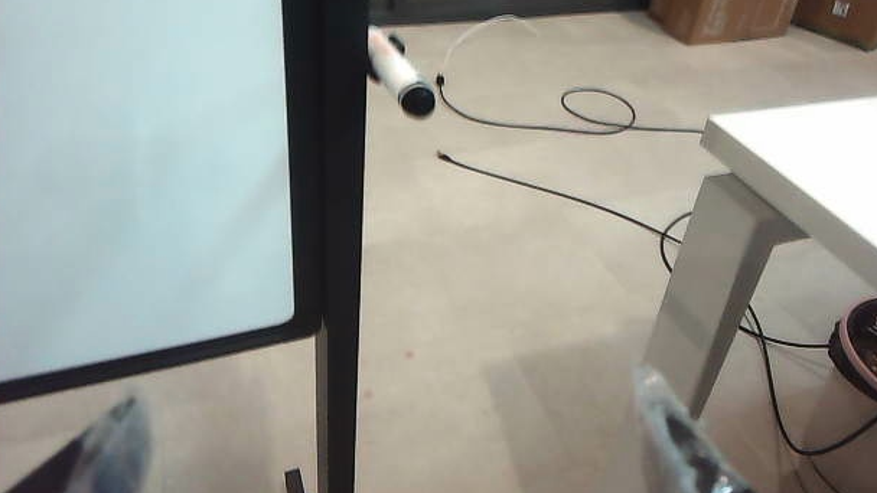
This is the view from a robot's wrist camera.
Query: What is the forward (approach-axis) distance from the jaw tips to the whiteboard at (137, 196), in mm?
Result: 190 millimetres
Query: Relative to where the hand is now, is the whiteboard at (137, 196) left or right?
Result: left
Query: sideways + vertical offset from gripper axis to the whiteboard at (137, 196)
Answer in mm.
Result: left by 145 millimetres, down by 100 millimetres
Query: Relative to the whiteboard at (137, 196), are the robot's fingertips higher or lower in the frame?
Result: lower
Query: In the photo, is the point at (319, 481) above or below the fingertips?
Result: below
